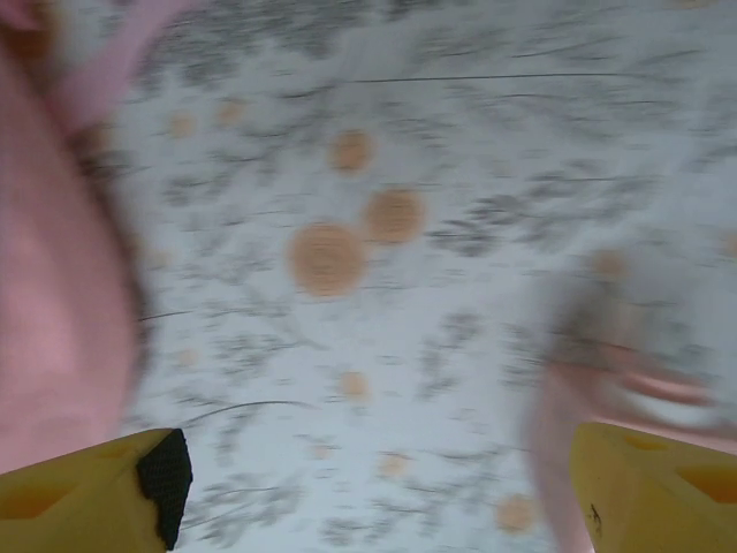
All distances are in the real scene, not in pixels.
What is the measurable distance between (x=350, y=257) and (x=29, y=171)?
0.150 m

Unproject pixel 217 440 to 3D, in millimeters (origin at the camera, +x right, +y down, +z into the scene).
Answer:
(-85, 91, 247)

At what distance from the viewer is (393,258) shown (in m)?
0.227

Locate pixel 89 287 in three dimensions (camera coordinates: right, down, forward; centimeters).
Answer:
(-13.2, 0.5, 20.8)

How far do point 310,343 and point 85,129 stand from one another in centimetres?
16.9

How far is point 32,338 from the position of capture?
0.194 m

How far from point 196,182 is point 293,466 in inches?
6.31

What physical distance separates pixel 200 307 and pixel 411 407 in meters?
0.124

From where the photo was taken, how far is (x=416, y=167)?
0.728 ft

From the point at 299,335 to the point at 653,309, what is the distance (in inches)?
6.87

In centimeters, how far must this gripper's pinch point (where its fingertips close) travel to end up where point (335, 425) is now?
15.2

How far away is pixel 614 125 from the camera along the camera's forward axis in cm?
20.9

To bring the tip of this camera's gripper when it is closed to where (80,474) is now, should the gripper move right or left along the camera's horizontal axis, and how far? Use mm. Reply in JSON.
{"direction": "left", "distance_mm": 48}

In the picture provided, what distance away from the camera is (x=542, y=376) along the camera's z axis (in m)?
0.222

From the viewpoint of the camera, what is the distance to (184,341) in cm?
24.5

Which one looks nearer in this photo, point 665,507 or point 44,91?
point 665,507

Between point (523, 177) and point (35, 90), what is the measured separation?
265mm

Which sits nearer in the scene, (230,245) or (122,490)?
(122,490)

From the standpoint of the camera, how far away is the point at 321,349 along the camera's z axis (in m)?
0.235

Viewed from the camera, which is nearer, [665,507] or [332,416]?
[665,507]

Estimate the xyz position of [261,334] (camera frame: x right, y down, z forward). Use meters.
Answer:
(-0.058, 0.031, 0.239)

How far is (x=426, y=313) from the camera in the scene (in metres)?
0.227

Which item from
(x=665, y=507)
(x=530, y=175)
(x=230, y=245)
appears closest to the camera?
(x=665, y=507)

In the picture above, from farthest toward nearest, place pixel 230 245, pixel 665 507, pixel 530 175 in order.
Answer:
pixel 230 245, pixel 530 175, pixel 665 507

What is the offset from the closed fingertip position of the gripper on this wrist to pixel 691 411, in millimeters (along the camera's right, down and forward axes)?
(104, 9, 52)

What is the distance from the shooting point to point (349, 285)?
9.08 inches

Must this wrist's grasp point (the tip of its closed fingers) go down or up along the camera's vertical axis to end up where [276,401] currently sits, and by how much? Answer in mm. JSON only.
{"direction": "down", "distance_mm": 32}
